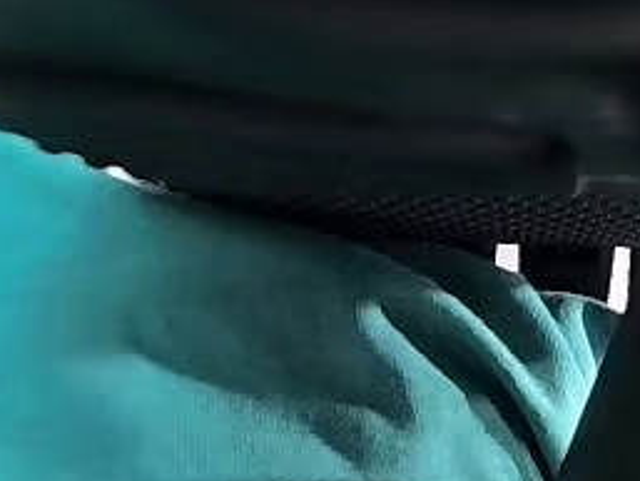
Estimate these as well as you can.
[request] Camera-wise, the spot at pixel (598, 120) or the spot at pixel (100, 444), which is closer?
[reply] The spot at pixel (598, 120).
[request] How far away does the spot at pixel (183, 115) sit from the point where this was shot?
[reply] About 8.1 centimeters.
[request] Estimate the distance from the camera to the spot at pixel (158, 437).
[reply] About 10.2 centimeters.
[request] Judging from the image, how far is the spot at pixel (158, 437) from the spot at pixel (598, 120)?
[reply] About 6.7 centimeters.
